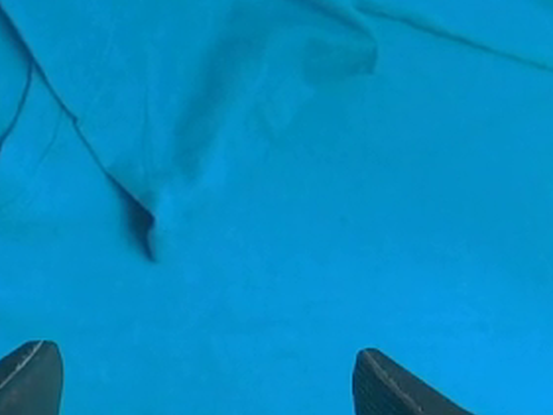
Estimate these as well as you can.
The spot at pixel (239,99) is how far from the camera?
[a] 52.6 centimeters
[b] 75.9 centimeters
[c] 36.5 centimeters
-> [c]
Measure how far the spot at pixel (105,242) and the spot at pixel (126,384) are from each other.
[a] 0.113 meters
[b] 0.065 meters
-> [b]
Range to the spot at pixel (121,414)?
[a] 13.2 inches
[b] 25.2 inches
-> [a]
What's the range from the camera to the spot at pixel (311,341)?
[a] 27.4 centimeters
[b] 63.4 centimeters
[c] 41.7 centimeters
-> [c]
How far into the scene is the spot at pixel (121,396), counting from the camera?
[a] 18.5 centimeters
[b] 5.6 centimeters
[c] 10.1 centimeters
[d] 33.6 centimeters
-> [d]
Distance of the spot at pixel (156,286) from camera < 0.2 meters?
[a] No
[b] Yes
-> [a]
